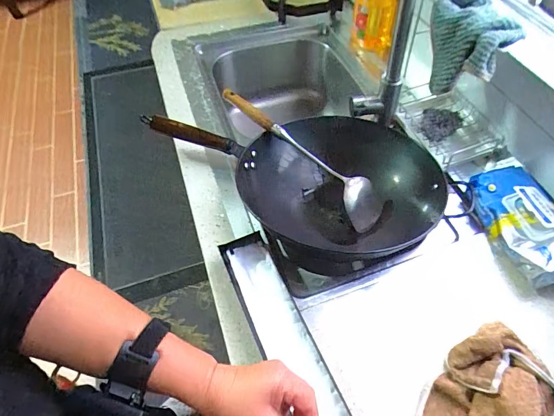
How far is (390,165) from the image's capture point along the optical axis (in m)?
0.714

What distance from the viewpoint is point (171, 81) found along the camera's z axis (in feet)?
3.194

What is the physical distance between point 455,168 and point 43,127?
2.515 m

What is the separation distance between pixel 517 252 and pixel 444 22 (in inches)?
14.52

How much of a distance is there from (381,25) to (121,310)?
82.7 centimetres

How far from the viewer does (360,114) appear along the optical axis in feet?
2.445

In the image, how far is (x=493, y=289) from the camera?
57.4 centimetres

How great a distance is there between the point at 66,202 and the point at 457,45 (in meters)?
1.971

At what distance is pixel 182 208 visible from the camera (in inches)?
68.13

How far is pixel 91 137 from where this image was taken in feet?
7.541

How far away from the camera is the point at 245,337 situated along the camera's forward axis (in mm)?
531

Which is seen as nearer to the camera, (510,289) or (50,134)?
(510,289)

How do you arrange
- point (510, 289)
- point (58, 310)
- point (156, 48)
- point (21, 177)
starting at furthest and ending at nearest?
point (21, 177) > point (156, 48) > point (510, 289) > point (58, 310)

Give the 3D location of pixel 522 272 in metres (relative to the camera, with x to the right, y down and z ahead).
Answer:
(0.379, 0.099, 0.537)

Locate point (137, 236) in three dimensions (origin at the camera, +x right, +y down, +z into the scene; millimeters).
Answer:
(-647, 133, 1778)

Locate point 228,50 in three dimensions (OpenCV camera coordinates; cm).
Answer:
(-13.9, -45.9, 108.5)

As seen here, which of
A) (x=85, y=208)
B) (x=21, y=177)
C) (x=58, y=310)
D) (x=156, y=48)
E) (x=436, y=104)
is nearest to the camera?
(x=58, y=310)

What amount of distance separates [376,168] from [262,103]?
0.568 m

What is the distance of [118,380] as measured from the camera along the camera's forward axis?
14.08 inches

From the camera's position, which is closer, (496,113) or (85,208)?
(496,113)

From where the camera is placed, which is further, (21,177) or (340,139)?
(21,177)

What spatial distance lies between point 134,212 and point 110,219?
0.108 m

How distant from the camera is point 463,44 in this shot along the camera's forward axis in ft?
1.672
